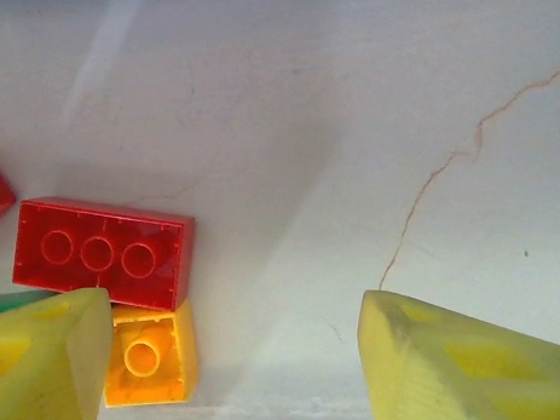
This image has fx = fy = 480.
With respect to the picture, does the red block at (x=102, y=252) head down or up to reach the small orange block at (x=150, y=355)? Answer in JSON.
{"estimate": "down"}
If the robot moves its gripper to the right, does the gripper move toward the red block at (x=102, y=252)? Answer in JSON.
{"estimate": false}
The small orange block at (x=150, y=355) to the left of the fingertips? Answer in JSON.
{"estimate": true}
